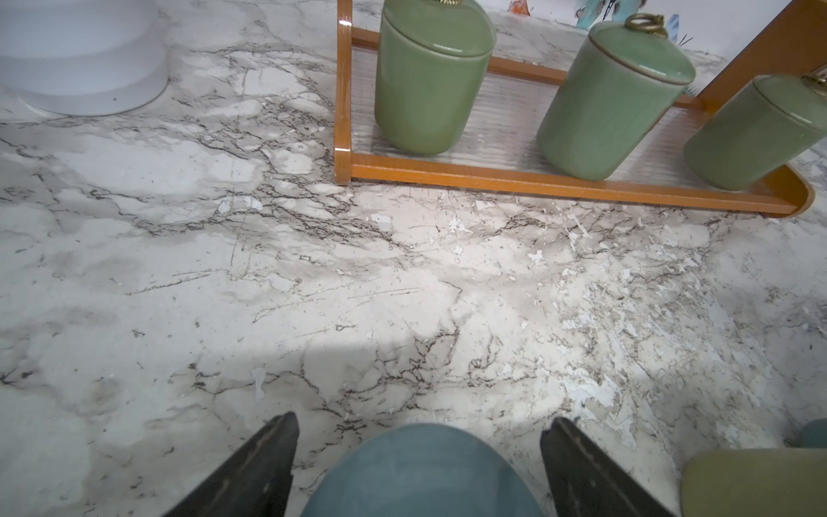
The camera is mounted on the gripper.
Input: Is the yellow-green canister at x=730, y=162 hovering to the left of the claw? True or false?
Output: false
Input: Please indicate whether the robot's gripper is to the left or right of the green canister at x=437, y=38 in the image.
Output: left
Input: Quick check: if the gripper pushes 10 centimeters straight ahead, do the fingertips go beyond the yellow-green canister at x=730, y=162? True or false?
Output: false
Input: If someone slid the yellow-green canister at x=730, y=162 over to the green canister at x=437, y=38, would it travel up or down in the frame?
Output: up
